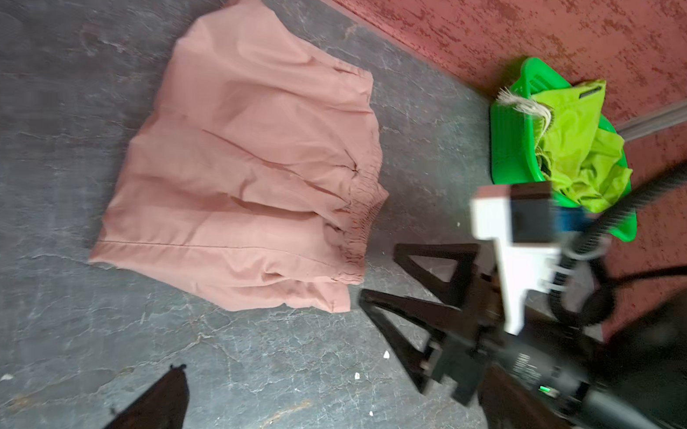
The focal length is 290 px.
Q: The point at column 124, row 259 — depth?
A: 0.234 m
Q: Of the point at column 311, row 149 and the point at column 515, row 74, which has the smaller depth?
A: the point at column 311, row 149
Q: How far does the point at column 31, row 277 lie from the point of view of this shot?
A: 0.227 m
Q: Check the photo: how much farther is the point at column 307, row 24 than the point at column 278, row 349?
A: 0.116 m
Q: Can you tell how far the point at column 482, row 49 is from the camera?
A: 0.566 m
